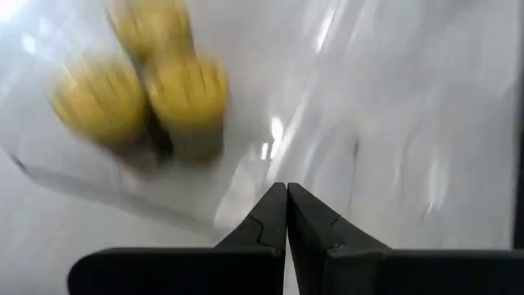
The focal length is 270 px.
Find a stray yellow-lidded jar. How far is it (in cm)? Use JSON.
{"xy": [151, 25], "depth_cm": 16.8}
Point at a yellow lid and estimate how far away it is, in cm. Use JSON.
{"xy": [99, 102], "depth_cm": 15.5}
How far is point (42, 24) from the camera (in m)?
0.276
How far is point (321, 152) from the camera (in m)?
0.283
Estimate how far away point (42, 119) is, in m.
0.249
